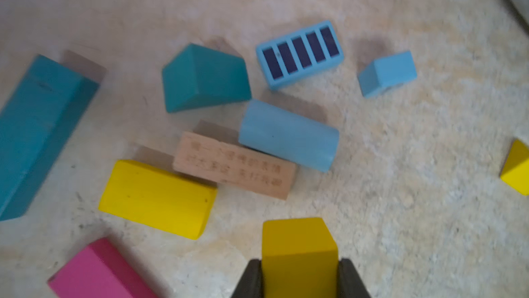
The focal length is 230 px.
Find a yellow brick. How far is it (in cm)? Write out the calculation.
Pixel: (157, 198)
Endpoints: (107, 182), (209, 215)
Size in the image = √((209 - 107)² + (215 - 182)²) = 107 px
True size ≈ 6.2 cm
Distance = focal length × true size / size in the image = 230 × 6.2 / 107 = 13.3 cm
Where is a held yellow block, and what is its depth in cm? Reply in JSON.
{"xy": [297, 244], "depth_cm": 8.2}
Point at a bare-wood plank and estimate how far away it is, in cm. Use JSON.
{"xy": [234, 166], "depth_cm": 14.6}
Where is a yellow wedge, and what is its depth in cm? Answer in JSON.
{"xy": [528, 168], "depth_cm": 17.7}
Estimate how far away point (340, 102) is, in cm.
17.4
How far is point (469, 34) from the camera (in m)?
0.195
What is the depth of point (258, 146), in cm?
14.1
